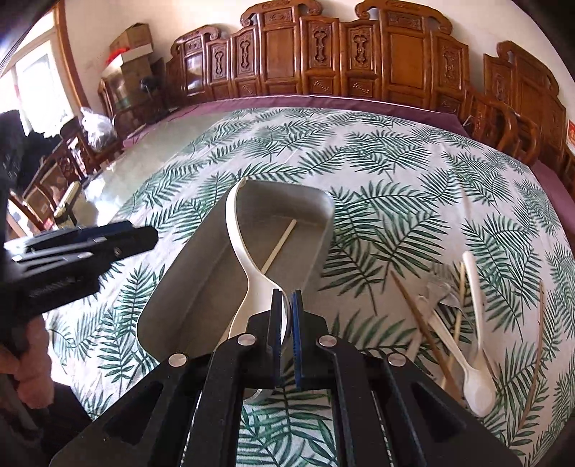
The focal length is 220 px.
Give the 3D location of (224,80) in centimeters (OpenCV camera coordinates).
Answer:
(-41.4, -109.0, 115.6)

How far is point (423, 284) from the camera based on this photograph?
7.61 inches

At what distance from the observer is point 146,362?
0.173m

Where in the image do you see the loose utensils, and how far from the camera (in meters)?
(459, 319), 0.159 meters

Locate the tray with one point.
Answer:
[323,216]

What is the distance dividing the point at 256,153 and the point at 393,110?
78.4cm

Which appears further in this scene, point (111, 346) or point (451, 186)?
point (451, 186)

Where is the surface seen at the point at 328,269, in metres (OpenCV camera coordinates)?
(0.043, 0.028, 0.222)

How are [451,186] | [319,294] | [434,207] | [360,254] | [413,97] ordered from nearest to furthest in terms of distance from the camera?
[319,294] → [360,254] → [434,207] → [451,186] → [413,97]

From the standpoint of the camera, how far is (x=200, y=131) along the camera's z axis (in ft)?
1.786

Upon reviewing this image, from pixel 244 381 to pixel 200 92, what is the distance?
1.777 m

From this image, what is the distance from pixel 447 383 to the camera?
125 mm

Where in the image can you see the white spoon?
(239, 248)

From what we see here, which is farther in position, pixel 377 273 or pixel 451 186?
pixel 451 186

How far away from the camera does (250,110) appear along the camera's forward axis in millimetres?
592

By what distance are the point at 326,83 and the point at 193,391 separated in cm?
130.6

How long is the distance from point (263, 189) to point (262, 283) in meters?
0.141

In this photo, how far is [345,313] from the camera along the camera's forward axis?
0.623 feet

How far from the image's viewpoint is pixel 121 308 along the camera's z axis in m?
0.215

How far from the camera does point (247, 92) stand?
1165mm
